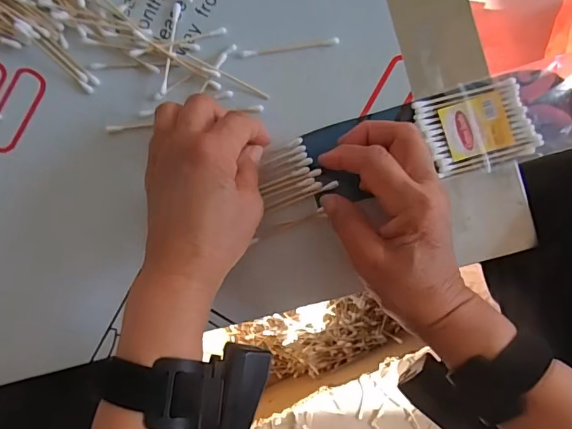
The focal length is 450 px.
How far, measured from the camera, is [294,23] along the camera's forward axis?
0.337 metres

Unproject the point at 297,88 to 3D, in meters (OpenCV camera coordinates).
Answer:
(0.009, -0.093, 0.333)

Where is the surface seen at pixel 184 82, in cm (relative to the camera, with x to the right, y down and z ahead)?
(-7.7, -10.0, 34.1)

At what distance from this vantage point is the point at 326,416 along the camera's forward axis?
77.8 cm

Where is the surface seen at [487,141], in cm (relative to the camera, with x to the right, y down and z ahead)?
(14.3, -5.2, 32.1)

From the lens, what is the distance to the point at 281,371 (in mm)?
772

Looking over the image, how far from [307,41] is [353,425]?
666mm

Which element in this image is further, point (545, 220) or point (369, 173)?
point (545, 220)

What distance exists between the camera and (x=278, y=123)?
333 millimetres

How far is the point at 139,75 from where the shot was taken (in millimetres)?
346

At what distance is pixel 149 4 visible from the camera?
347 mm

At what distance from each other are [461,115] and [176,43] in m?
0.217

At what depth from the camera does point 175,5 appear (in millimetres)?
342

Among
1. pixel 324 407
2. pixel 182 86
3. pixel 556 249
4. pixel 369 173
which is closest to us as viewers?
pixel 369 173

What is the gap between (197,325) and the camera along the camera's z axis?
25.3 centimetres

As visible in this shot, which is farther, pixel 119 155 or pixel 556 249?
pixel 119 155

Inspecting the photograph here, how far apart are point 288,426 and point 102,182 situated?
595 mm

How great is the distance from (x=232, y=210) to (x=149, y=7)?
7.54 inches

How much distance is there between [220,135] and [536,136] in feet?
0.726

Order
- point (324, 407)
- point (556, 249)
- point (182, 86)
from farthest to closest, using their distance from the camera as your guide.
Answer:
point (324, 407) > point (182, 86) > point (556, 249)

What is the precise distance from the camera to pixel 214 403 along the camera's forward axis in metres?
0.263

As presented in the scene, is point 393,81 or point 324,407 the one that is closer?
point 393,81

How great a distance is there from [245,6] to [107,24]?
0.353 feet
